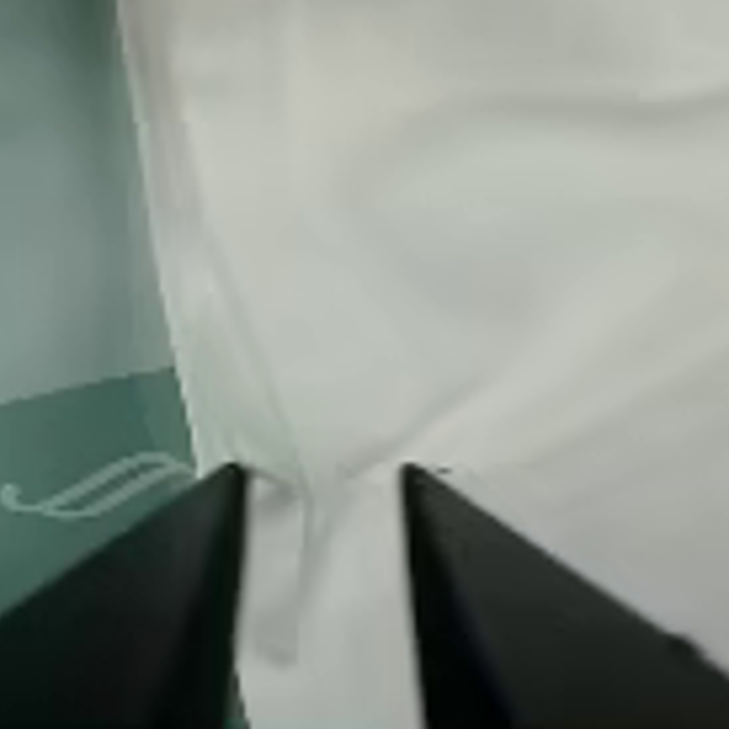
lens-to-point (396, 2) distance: 19.2 cm
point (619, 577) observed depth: 26.6 cm
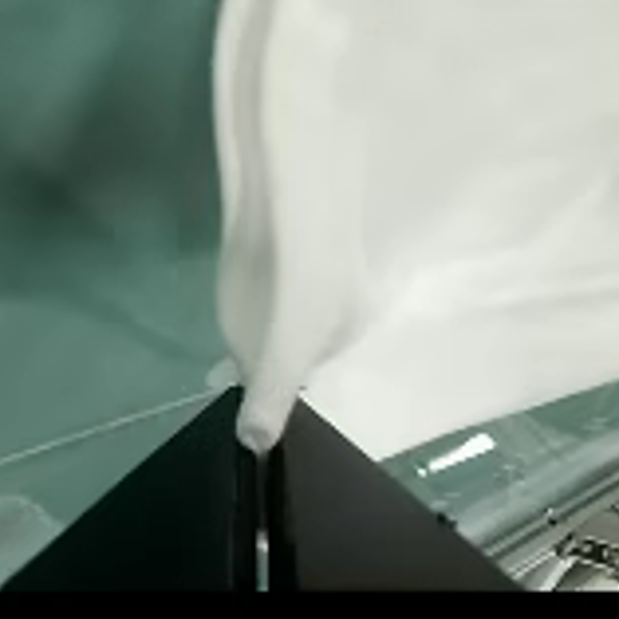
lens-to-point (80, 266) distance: 16.2 cm
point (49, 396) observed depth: 17.9 cm
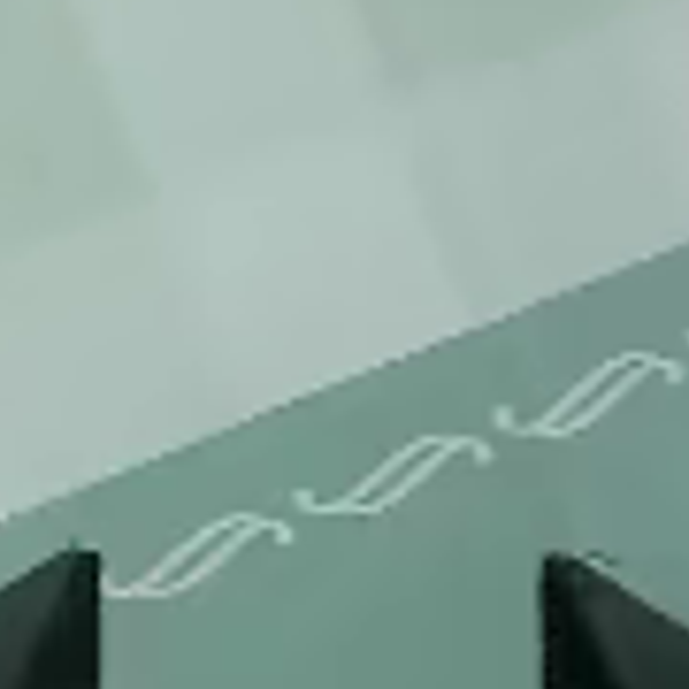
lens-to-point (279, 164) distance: 28.2 cm
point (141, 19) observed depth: 27.2 cm
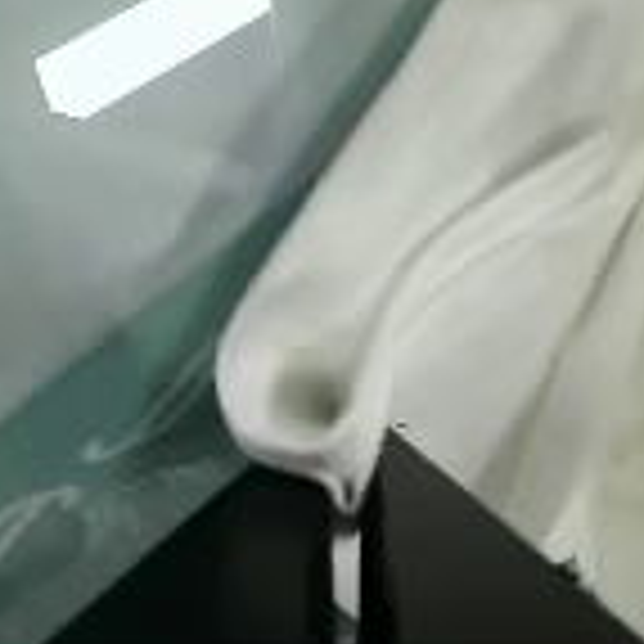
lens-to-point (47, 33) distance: 10.2 cm
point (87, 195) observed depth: 11.8 cm
